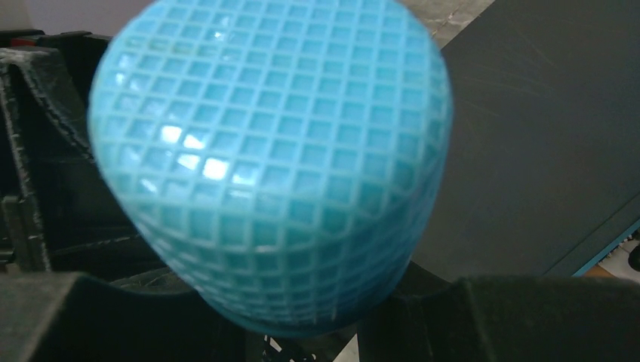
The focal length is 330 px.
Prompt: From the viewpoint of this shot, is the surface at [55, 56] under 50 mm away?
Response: No.

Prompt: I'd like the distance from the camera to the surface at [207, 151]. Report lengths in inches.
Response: 1.8 in.

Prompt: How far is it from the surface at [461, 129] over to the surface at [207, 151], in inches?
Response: 15.6 in.

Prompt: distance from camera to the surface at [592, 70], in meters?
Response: 0.364 m.

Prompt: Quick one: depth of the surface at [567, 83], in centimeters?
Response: 36.9 cm.

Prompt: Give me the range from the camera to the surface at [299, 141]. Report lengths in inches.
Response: 1.8 in.

